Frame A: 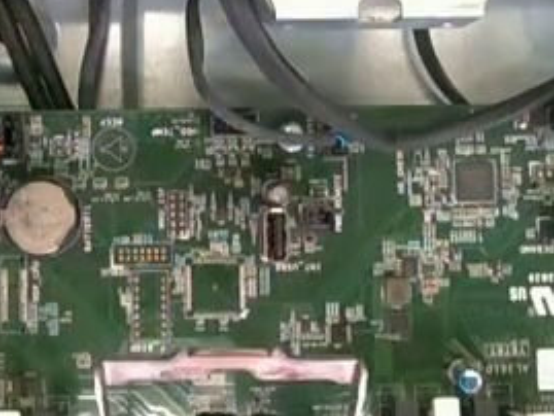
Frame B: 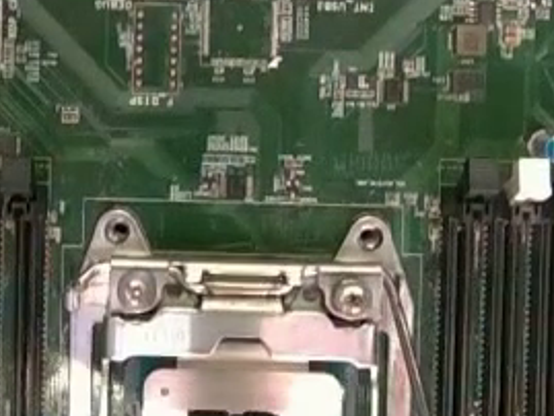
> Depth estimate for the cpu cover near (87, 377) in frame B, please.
About 0.181 m
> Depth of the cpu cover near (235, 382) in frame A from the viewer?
About 0.229 m
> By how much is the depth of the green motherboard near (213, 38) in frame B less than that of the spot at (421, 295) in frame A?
0.060 m
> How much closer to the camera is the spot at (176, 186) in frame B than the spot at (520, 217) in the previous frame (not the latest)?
0.059 m
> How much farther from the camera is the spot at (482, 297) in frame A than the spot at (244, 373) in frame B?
0.061 m
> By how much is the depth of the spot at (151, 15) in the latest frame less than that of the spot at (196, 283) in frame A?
0.055 m
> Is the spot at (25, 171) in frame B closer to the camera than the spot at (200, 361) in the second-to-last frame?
Yes
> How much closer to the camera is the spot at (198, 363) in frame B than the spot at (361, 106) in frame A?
0.059 m
